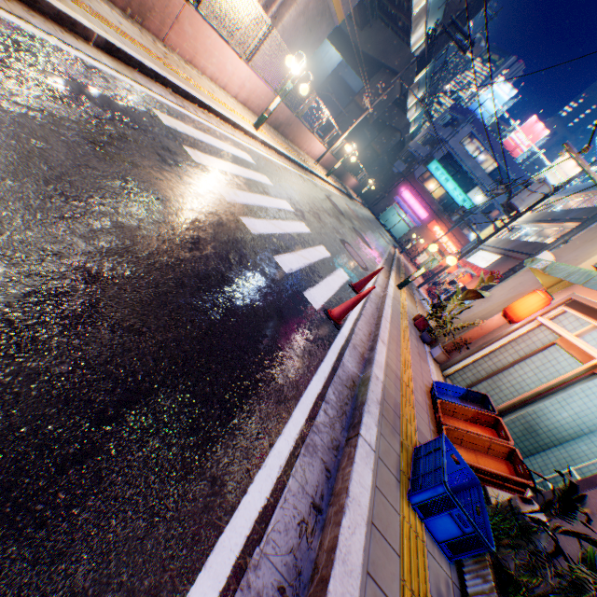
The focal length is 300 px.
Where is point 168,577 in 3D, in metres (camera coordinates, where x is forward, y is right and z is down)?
(1.33, -0.58, 1.24)

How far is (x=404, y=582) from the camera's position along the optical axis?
2.08 meters

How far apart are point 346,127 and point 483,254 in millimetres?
15285

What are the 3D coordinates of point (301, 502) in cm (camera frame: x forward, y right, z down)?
(210, 2, 143)

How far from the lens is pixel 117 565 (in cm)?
123

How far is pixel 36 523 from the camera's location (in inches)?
44.8

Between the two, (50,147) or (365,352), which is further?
(365,352)

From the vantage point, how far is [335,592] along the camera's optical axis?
1.64 metres

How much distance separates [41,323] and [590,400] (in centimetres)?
990

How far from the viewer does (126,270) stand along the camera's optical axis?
225 centimetres

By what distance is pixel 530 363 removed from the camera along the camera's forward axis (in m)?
7.09

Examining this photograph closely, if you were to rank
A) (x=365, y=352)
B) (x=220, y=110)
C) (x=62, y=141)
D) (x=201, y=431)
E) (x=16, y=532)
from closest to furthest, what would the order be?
(x=16, y=532)
(x=201, y=431)
(x=62, y=141)
(x=365, y=352)
(x=220, y=110)

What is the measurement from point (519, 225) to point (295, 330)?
28.0 metres

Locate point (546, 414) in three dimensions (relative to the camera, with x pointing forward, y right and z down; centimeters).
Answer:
(722, 599, 281)

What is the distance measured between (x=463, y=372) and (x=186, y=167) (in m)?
7.68

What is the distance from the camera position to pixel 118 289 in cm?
208

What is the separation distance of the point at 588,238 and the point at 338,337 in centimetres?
758

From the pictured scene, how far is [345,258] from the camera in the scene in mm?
8609

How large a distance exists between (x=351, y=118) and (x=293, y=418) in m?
26.2

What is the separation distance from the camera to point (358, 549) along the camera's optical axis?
195 cm

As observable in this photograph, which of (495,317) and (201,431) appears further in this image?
(495,317)

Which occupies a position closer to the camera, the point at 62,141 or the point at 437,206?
the point at 62,141

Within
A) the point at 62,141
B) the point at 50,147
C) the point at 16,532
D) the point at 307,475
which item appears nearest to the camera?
the point at 16,532
